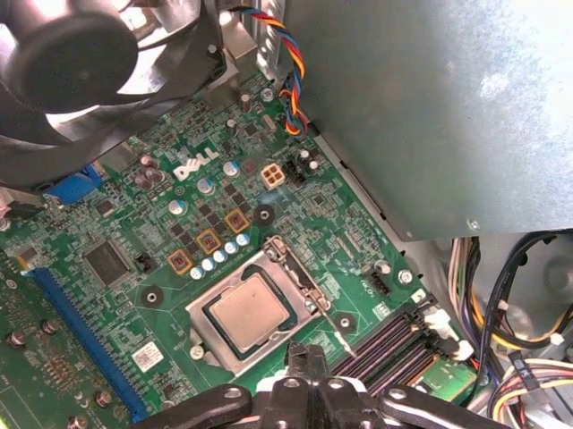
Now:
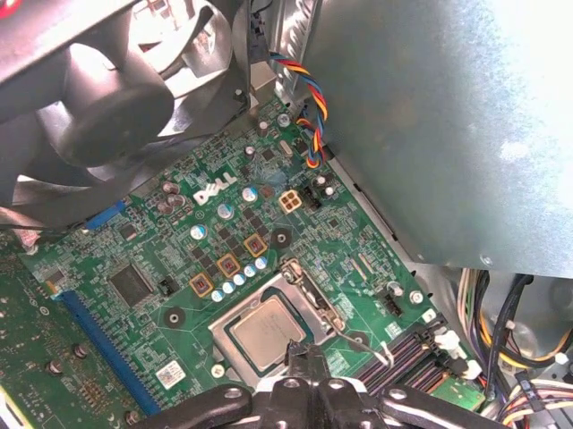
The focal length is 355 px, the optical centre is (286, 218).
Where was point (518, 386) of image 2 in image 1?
[512, 366]
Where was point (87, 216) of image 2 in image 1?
[53, 178]
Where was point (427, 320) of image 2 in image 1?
[417, 300]
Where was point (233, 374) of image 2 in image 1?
[212, 356]
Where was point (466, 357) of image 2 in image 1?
[457, 338]
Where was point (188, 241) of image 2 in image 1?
[167, 218]
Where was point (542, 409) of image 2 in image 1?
[536, 388]
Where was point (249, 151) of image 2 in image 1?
[230, 124]
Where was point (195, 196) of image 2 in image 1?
[175, 171]
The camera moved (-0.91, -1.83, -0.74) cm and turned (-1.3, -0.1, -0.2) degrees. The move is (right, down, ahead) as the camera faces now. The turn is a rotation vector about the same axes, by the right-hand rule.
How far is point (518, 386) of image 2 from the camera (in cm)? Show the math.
Same point in image 1: (512, 366)
Lens distortion: small
With the camera's turn undone = (512, 366) rotated by (1.3, 0.1, 0.2) degrees = (510, 358)
Parallax in y = 358 − 386 = -28 px
Pixels from centre = 358 − 218 = 140 px
Depth = (focal length × move down − pixels from centre × move ahead) / parallax = (355 × (-1.83) − 140 × (-0.74)) / (-28) = (-649.65 − (-103.6)) / (-28) = -546.05 / (-28) = 19.5 cm
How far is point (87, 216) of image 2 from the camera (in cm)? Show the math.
Same point in image 1: (53, 178)
Lens distortion: small
With the camera's turn undone = (53, 178) rotated by (1.3, 0.1, 0.2) degrees = (53, 169)
Parallax in y = 169 − 216 = -47 px
Pixels from centre = 169 − 218 = -49 px
Depth = (focal length × move down − pixels from centre × move ahead) / parallax = (355 × (-1.83) − (-49) × (-0.74)) / (-47) = (-649.65 − 36.26) / (-47) = -685.91 / (-47) = 14.6 cm
